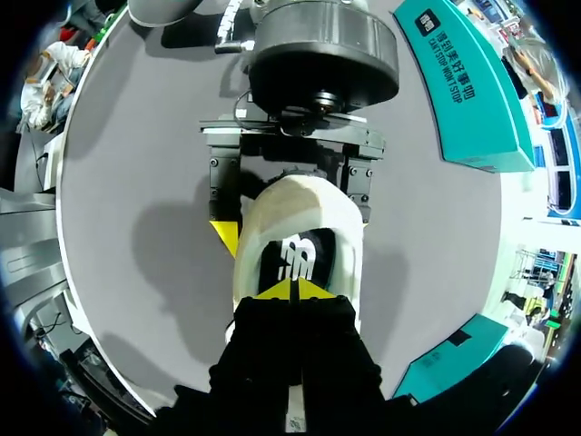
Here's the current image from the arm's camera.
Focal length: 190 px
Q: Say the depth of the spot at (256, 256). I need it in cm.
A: Estimated at 10.1 cm.
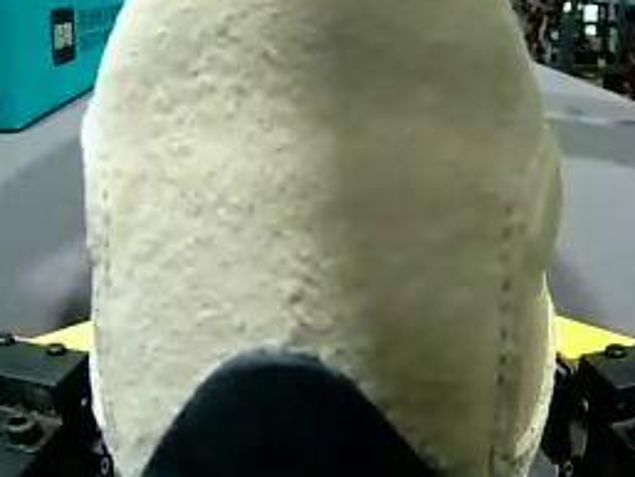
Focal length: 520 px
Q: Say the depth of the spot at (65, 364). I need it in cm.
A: Estimated at 8.2 cm.
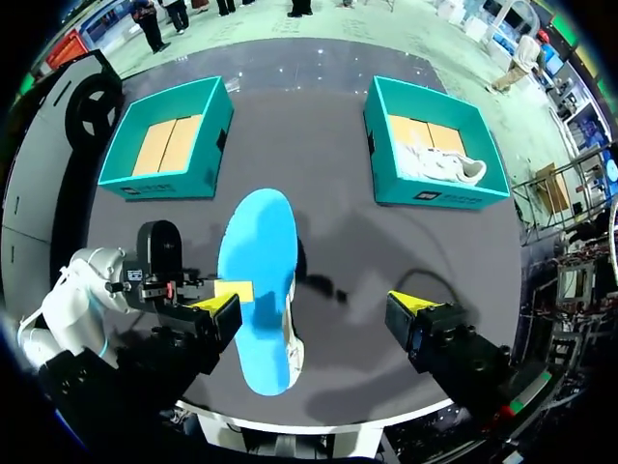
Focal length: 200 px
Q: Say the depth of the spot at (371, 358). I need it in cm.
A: Estimated at 39.3 cm.
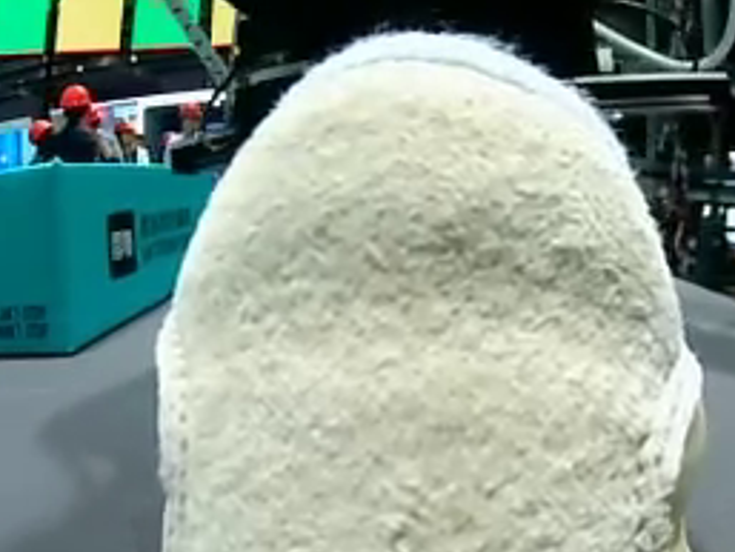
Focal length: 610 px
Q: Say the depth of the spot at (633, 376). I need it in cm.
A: Estimated at 5.7 cm.
